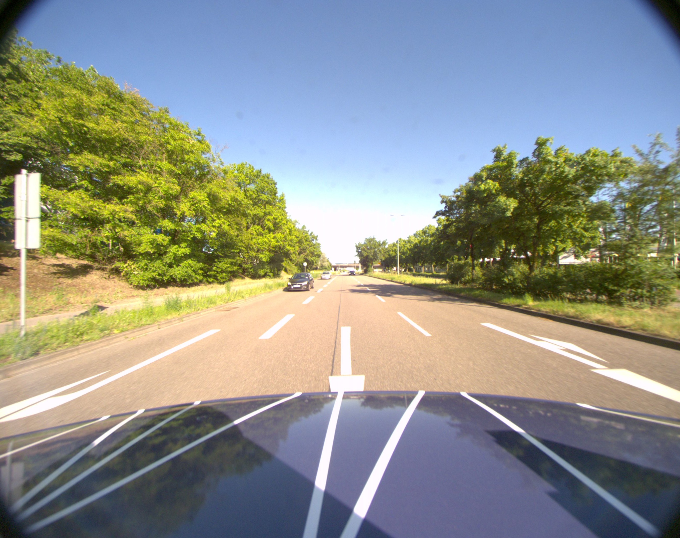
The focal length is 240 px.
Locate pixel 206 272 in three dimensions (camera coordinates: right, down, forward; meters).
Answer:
(-10.68, 0.07, 18.92)

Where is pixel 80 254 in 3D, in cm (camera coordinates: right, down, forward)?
(-1277, -82, 1171)

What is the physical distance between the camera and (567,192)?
9362 mm

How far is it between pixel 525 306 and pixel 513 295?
2.79 m

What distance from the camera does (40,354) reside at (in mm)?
4497

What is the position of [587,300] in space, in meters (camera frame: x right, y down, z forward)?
(7.86, 0.93, 7.63)

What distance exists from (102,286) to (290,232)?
19583mm

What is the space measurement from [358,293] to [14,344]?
13.7 metres

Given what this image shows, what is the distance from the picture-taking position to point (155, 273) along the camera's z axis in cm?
1318

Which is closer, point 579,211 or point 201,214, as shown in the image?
point 579,211

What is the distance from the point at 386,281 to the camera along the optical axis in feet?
92.2

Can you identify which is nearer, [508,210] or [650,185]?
[650,185]

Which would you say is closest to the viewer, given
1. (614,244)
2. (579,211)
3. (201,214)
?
(614,244)

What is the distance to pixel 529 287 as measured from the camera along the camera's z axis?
380 inches

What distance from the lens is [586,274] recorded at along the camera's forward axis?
8.06 meters

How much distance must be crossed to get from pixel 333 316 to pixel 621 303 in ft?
29.2

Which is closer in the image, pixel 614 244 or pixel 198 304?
pixel 614 244

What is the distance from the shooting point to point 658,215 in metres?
6.31

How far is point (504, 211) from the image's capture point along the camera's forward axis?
8506 mm

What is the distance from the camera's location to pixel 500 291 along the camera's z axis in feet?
35.1

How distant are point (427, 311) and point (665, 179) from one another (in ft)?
22.6

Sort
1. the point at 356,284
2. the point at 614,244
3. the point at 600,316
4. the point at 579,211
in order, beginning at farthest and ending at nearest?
1. the point at 356,284
2. the point at 579,211
3. the point at 614,244
4. the point at 600,316

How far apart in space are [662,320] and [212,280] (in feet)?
73.5
